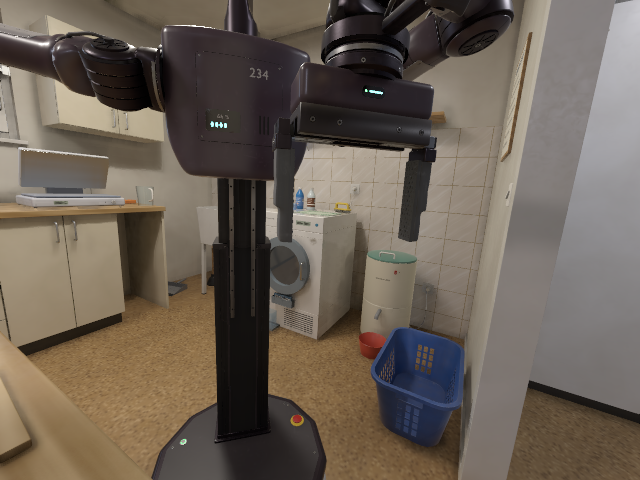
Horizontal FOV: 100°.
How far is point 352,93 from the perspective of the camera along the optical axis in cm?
19.7

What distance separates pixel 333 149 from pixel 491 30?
6.767 ft

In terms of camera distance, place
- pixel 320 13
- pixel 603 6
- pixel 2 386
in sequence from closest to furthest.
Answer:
1. pixel 2 386
2. pixel 603 6
3. pixel 320 13

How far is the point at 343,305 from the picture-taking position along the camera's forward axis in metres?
2.302

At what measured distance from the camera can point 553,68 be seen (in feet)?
2.271

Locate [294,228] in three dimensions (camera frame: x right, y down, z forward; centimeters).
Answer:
(-18.1, -8.2, 189.5)

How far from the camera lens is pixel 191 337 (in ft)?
6.233

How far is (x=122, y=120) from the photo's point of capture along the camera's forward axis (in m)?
2.066

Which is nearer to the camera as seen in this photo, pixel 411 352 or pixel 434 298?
pixel 411 352

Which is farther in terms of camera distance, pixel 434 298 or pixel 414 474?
pixel 434 298

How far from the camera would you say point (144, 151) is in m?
2.506

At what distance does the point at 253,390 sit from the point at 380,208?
1723 millimetres

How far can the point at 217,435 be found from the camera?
0.872 meters

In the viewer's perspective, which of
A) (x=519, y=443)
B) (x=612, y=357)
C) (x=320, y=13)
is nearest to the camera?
(x=519, y=443)

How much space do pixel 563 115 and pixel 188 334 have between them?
2.252 m

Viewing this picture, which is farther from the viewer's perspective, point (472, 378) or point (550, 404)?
point (550, 404)

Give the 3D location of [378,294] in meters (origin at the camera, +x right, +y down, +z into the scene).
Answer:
(0.410, 0.382, 1.869)

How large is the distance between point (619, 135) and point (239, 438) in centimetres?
201.0

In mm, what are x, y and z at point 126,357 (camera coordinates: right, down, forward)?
(-1196, 726, 1650)

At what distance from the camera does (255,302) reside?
81.5cm

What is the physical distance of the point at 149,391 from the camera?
1.396 meters

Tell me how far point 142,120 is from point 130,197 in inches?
27.90

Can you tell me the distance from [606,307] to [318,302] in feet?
5.038
